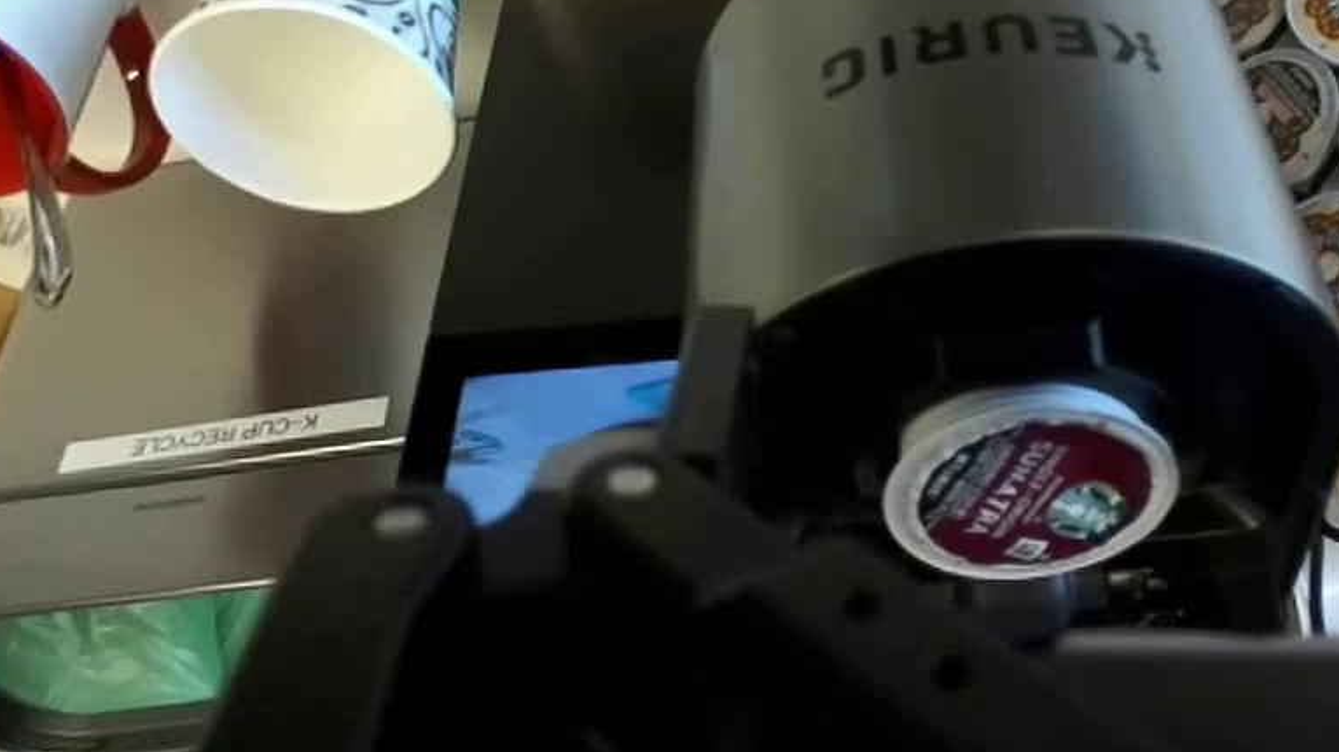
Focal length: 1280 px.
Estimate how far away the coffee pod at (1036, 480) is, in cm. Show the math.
Actual size ≈ 5.0 cm
Opposite edges: (881, 498), (1178, 465)
Size in pixels = √((1178 - 881)² + (498 - 465)²) = 299 px
Distance = focal length · actual size / size in pixels = 1280 · 5.0 / 299 = 21.4 cm
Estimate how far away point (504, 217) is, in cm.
35.5
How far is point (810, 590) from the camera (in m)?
0.092
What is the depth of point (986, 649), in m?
0.087
